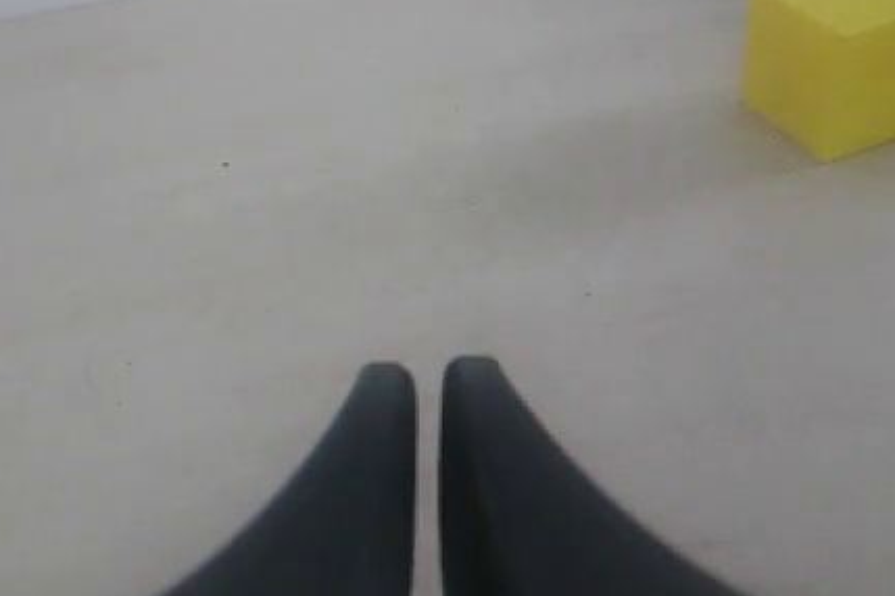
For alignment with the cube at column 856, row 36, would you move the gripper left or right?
right

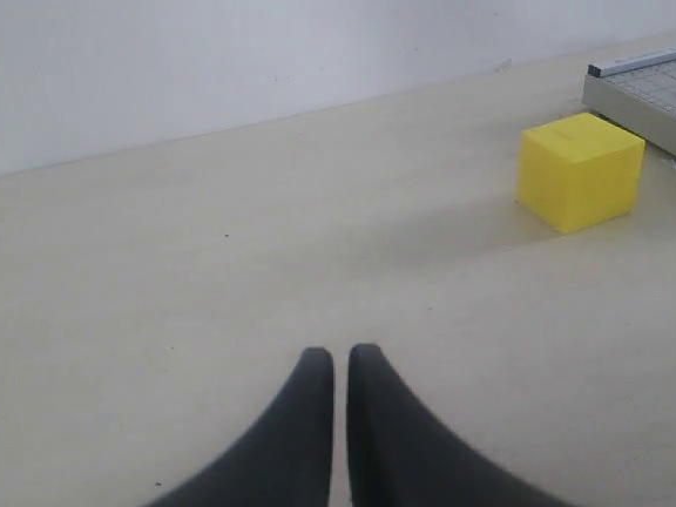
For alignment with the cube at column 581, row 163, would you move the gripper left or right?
right

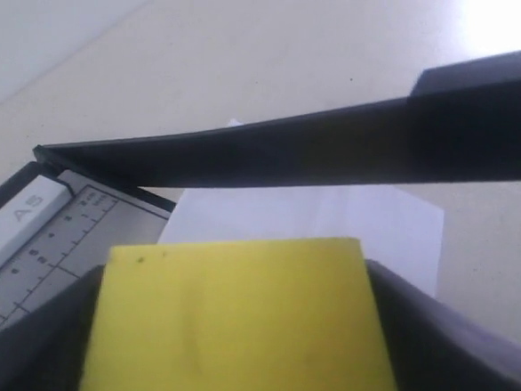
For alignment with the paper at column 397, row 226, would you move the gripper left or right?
right

